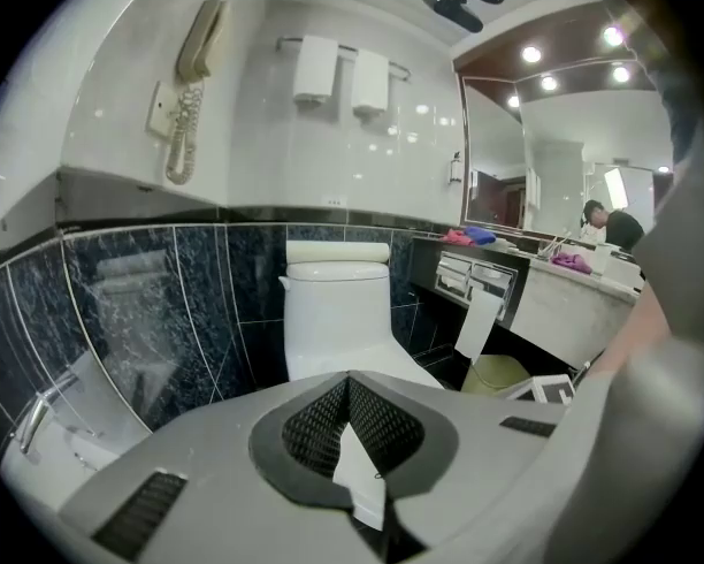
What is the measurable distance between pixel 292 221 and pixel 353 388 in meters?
0.636

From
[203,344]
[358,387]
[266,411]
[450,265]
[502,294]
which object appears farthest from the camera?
[450,265]

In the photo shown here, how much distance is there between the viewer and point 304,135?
20.63 inches

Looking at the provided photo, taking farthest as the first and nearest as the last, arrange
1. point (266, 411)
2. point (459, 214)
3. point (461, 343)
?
1. point (459, 214)
2. point (461, 343)
3. point (266, 411)

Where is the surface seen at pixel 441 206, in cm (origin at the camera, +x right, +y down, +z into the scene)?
(47.5, -40.2, 83.1)

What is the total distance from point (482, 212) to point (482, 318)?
0.718 metres

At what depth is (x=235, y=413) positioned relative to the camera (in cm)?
5.5

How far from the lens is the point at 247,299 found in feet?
2.093

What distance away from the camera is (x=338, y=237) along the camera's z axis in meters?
0.696

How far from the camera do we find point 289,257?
58.2 cm

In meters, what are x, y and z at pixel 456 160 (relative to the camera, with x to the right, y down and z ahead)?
(0.541, -0.630, 0.721)

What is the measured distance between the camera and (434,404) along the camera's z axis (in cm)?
6.3

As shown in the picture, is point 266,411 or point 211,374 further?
point 211,374

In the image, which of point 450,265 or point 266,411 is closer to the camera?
point 266,411

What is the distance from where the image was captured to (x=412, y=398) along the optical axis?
0.069 m

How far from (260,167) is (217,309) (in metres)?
0.504

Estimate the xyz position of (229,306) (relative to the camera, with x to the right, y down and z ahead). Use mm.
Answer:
(-449, 90, 555)

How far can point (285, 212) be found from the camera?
0.595 m

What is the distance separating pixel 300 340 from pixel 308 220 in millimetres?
440

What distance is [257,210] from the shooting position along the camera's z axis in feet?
1.821

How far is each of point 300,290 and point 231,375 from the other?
388 millimetres

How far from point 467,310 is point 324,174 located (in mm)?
739

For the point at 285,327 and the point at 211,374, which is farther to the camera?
the point at 285,327
